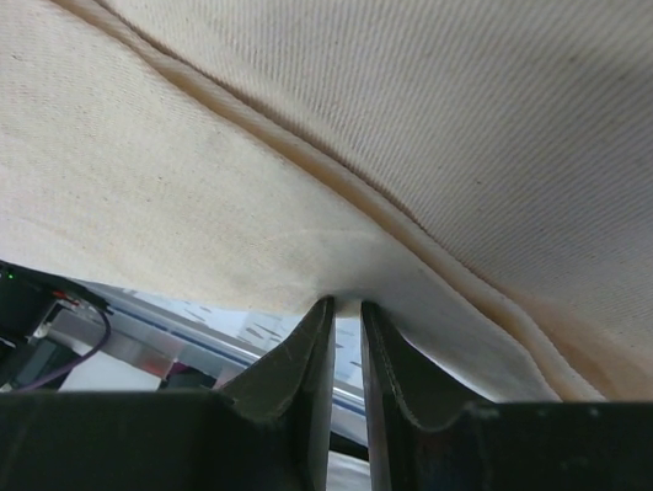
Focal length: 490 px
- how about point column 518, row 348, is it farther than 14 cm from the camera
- no
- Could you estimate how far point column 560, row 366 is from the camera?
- 10.2 cm
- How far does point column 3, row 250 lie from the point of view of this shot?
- 16.8 cm
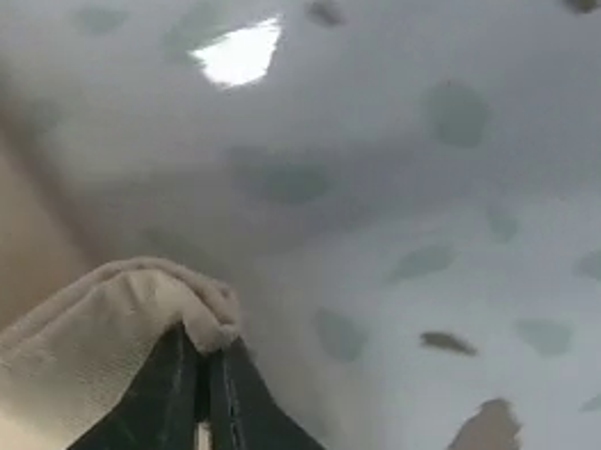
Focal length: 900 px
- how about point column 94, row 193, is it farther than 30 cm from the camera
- no
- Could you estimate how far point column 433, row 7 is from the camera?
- 13.0 cm
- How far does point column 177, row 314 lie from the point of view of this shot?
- 14.9 cm
